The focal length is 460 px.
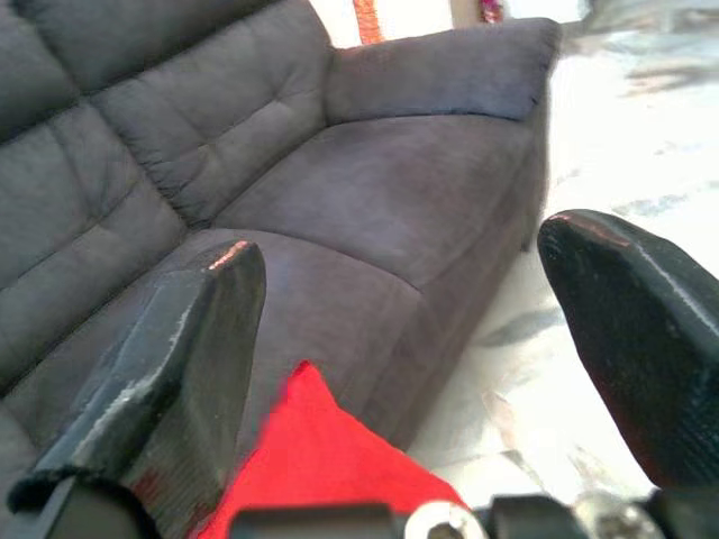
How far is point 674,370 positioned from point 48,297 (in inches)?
37.00

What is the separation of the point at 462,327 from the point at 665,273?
812 millimetres

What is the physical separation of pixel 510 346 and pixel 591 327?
0.991 meters

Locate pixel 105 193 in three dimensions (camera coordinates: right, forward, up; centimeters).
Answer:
(-47.9, 86.4, 13.0)

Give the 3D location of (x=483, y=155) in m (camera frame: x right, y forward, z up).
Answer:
(0.249, 0.873, 0.206)

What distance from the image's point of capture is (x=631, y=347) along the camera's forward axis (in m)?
0.071

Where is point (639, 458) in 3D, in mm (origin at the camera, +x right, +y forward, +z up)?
(46, 72, -32)

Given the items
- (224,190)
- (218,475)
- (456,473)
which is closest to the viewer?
(218,475)

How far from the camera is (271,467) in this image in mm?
457

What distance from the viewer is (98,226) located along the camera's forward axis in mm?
850

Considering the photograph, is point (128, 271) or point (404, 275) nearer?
point (404, 275)

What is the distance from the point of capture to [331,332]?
2.025ft

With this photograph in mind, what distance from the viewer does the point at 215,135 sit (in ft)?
3.278

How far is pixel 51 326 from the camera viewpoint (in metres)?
0.795

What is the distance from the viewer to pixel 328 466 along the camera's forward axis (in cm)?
45.6

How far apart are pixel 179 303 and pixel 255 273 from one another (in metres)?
0.029

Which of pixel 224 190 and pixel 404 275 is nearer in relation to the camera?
pixel 404 275

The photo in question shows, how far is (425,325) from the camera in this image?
71.5 cm

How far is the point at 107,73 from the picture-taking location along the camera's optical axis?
0.891 m

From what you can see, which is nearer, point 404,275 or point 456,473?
point 404,275

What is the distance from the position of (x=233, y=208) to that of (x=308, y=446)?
630 millimetres

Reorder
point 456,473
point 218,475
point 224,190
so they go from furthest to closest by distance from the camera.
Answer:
point 224,190 → point 456,473 → point 218,475

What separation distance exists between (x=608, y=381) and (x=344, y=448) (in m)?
0.434
